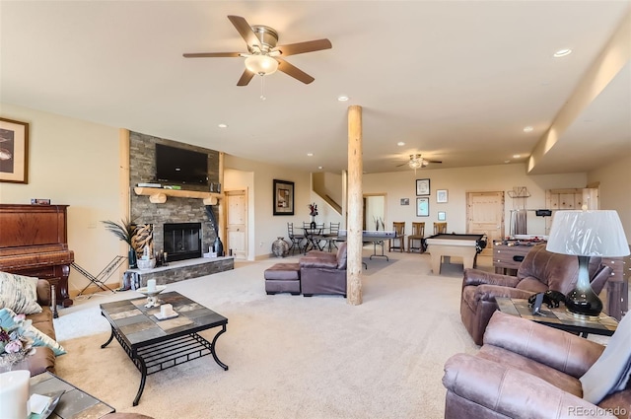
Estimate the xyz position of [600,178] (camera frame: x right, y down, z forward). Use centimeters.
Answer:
(708, -76, 733)

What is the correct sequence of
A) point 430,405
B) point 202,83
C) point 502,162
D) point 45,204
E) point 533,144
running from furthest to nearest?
point 502,162, point 533,144, point 45,204, point 202,83, point 430,405

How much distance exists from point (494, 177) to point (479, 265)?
10.6 feet

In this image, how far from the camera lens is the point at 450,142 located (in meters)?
6.32

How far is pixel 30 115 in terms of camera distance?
4.34 m

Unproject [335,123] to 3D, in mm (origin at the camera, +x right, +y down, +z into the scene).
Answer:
(349, -1479, 5094)

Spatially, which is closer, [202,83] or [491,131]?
[202,83]

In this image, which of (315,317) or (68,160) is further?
(68,160)

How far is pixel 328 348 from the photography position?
9.48 ft

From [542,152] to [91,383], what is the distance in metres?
7.79

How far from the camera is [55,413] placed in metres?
1.33

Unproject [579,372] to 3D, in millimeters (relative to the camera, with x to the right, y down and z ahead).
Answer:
(1376, 849, 1541)

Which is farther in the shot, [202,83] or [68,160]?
[68,160]

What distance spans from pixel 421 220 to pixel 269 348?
8514mm

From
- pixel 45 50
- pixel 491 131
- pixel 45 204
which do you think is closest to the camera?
pixel 45 50

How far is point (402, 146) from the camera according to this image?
6.72 m

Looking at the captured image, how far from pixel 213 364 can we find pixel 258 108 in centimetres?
340

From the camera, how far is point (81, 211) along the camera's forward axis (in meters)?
4.92

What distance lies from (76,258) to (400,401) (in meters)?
5.35

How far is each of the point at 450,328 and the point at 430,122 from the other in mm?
3286

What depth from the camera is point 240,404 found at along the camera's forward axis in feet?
6.72

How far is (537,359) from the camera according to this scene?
65.3 inches

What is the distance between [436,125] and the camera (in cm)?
515
